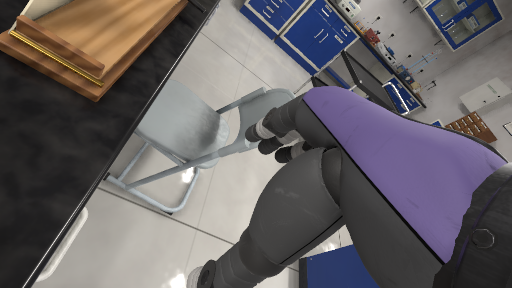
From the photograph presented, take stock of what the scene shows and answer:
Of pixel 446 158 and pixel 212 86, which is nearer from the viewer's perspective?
pixel 446 158

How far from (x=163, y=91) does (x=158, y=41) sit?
0.535m

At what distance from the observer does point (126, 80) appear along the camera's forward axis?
491 mm

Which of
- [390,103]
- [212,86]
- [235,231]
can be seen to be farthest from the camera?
[390,103]

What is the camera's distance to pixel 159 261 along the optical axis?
119.6cm

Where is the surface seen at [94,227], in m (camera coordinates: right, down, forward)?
(-0.719, 0.372, 1.097)

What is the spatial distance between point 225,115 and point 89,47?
1.638m

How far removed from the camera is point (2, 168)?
1.004 feet

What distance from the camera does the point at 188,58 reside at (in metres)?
2.134

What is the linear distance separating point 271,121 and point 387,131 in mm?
98

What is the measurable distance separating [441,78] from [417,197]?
523.9 cm

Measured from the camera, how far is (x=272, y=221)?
8.8 centimetres

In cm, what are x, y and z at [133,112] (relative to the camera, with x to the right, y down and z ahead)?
(-23.1, -5.9, 46.5)

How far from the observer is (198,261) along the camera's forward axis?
51.83 inches

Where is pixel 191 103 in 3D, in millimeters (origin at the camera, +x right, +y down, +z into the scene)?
(-312, -196, 1193)

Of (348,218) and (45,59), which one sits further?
(45,59)

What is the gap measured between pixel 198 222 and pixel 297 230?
4.765 feet

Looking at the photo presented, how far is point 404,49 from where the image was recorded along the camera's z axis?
157.35 inches

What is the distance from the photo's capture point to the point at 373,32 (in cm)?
345.2

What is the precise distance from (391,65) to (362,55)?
594 mm

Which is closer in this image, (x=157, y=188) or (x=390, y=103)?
(x=157, y=188)

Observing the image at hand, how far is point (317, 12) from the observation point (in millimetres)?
3211

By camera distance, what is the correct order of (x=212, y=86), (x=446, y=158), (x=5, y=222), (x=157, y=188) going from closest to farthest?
(x=446, y=158) < (x=5, y=222) < (x=157, y=188) < (x=212, y=86)
